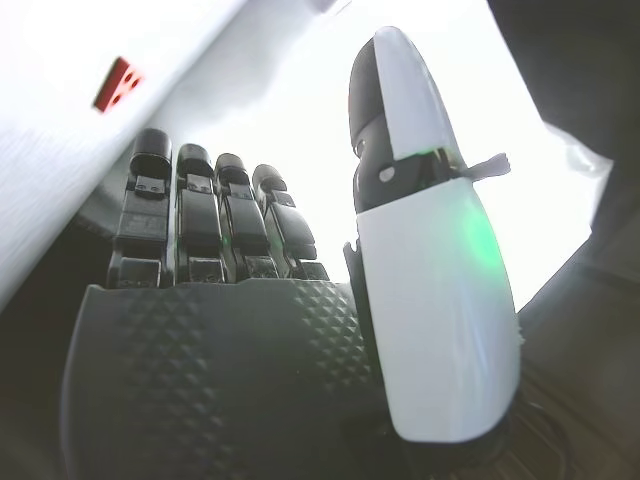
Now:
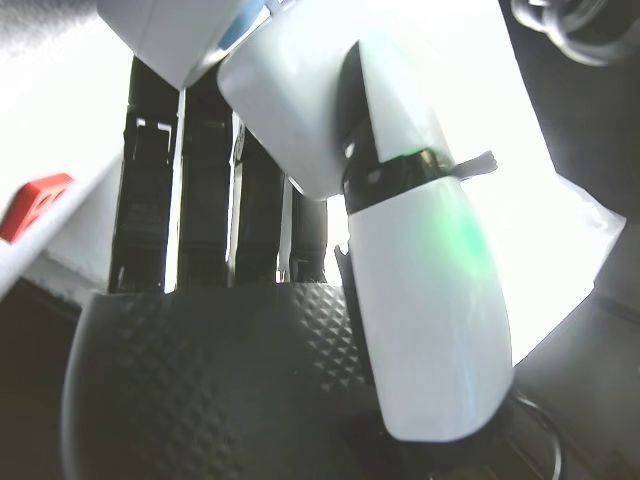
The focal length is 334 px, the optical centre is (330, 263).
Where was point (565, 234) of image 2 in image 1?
[555, 177]
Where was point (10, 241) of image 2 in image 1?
[102, 112]
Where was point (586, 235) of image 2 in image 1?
[575, 178]
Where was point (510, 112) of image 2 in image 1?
[492, 62]
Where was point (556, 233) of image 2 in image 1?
[546, 176]
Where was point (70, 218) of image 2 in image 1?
[119, 157]
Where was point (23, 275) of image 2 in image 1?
[77, 212]
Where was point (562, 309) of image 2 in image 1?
[560, 254]
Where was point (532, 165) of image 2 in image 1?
[517, 111]
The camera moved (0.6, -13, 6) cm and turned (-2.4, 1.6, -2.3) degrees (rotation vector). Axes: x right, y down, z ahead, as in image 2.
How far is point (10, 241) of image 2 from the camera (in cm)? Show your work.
Same point in image 1: (102, 112)
Lens distortion: too large to triangulate
Estimated depth ≈ 19.8 cm
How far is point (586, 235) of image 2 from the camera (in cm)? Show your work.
Same point in image 1: (575, 178)
Lens distortion: small
Corrected for the turn = (575, 178) rotated by (2.4, -1.6, 2.3) degrees = (567, 174)
Shift in y = 174 - 235 = -61 px
Pixels from centre = 174 - 263 = -89 px
Depth = (focal length × move down - pixels from centre × move ahead) / shift = (334 × (-13) - (-89) × 6) / (-61) = (-4342 - (-534)) / (-61) = -3808 / (-61) = 62.4 cm
